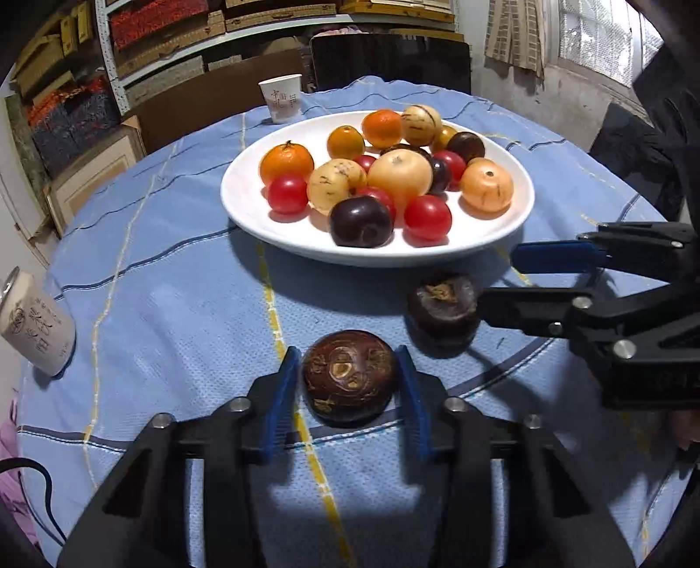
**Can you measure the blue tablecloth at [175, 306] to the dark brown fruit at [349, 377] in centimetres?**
13

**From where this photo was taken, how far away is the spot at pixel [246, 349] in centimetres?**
14

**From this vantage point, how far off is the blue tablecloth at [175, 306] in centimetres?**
16

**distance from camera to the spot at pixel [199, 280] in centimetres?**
17

